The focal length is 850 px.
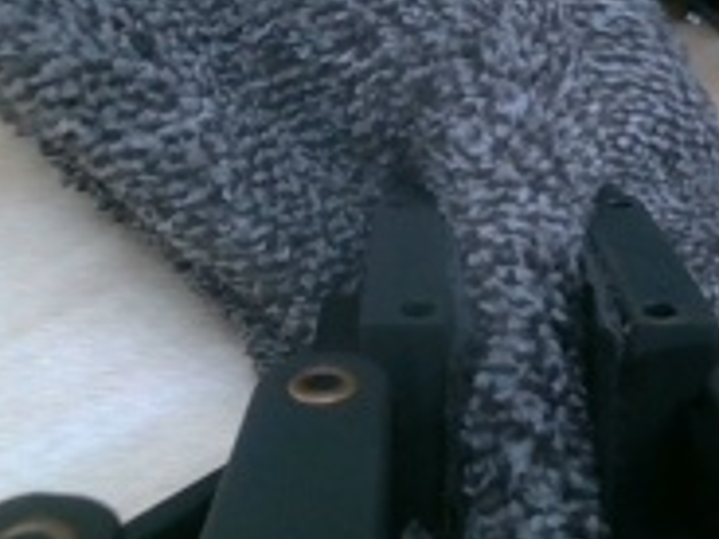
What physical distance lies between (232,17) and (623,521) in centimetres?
6.0

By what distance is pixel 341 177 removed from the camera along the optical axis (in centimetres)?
8.7

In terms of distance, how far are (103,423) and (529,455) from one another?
64mm

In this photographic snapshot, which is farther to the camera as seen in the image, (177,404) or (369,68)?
(177,404)

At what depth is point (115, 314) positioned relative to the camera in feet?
0.400

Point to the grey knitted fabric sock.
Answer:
(377, 25)

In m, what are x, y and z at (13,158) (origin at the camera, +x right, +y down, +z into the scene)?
(-0.050, -0.017, 0.127)

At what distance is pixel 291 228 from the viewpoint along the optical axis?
0.087 m

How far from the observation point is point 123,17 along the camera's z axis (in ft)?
0.272

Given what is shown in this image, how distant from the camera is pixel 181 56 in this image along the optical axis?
84mm

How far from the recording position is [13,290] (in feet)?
0.398

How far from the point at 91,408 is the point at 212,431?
0.64 inches

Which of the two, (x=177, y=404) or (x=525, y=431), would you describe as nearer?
(x=525, y=431)

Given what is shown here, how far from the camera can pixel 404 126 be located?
0.278 ft

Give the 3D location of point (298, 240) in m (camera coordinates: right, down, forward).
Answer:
(-0.006, -0.003, 0.087)

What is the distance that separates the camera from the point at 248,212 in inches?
3.39

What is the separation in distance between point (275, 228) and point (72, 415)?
4.8cm
